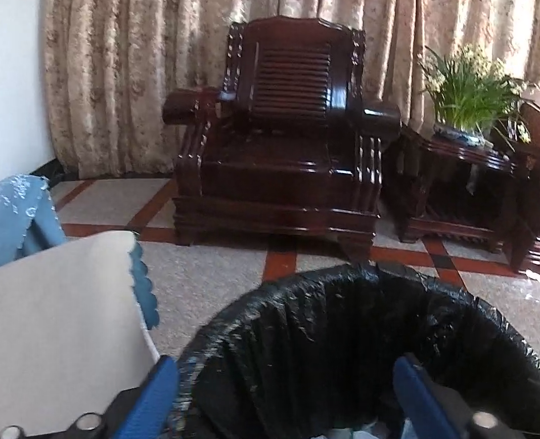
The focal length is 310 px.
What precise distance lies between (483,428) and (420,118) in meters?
1.863

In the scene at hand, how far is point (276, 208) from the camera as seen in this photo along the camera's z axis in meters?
1.119

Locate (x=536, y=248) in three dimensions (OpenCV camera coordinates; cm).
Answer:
(126.8, 7.4, 107.8)

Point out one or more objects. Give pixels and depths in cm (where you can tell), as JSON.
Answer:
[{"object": "dark wooden armchair", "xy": [285, 140], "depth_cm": 141.0}, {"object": "black bag", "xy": [336, 281], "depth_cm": 28.9}, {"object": "whitish cloth", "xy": [7, 332]}, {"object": "potted plant", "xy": [467, 89], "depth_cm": 102.5}]

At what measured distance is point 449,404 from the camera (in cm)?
6.7

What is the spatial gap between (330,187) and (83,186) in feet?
5.614

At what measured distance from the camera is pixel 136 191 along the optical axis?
1.744 metres

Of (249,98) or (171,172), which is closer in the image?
(249,98)

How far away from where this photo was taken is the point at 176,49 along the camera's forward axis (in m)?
1.584

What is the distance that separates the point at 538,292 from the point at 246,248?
138.7 centimetres

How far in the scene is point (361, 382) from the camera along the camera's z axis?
1.032 feet

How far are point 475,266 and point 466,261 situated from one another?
0.048 meters

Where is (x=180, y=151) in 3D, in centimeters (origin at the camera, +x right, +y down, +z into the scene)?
(-34.3, -26.8, 115.2)

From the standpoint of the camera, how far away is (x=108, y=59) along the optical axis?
1.608 metres

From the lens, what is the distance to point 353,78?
4.602ft

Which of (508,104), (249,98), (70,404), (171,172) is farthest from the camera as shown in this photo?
(171,172)

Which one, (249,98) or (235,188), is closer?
(235,188)

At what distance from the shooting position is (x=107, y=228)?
138.3 centimetres
